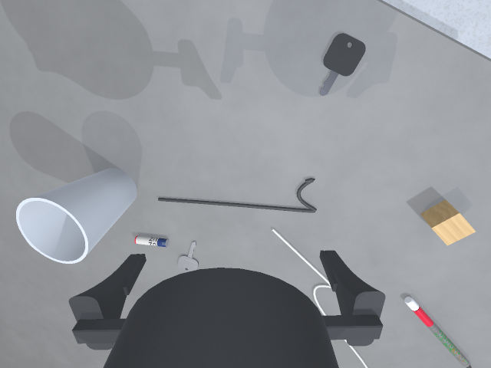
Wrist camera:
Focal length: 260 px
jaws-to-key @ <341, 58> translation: 0.088 m to the right, then 0.107 m up, then 0.118 m forward
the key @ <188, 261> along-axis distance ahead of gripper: 0.152 m
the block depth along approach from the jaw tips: 0.077 m
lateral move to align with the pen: 0.236 m to the right
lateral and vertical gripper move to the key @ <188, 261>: 0.069 m to the left, then 0.137 m down
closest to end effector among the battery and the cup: the cup
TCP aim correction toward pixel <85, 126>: 0.173 m to the left, then 0.038 m up
